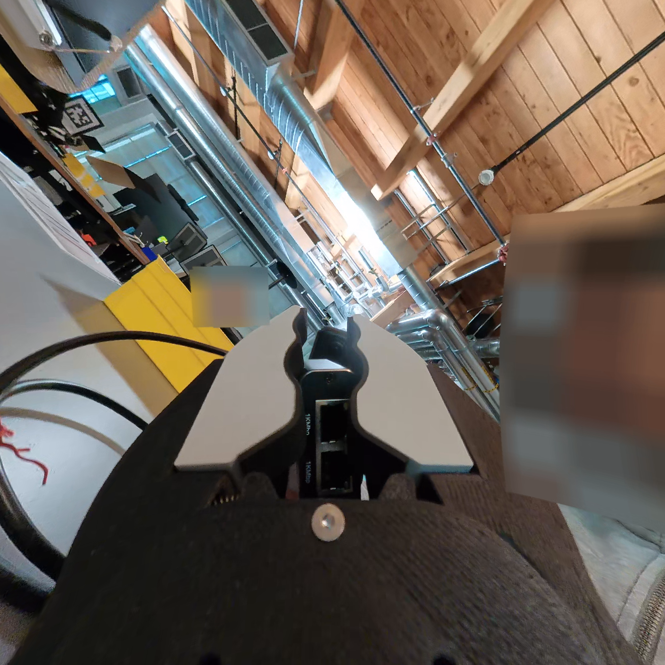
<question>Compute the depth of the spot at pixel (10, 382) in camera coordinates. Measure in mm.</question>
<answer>Approximately 144 millimetres.</answer>
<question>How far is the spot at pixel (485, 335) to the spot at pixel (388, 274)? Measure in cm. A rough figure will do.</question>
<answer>~138 centimetres</answer>
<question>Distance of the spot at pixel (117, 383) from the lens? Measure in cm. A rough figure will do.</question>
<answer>26 centimetres from the camera.</answer>
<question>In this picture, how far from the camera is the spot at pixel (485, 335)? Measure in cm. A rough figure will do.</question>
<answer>330 centimetres.</answer>
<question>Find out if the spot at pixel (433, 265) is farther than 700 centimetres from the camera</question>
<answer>No.</answer>
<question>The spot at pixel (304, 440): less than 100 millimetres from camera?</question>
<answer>Yes.</answer>
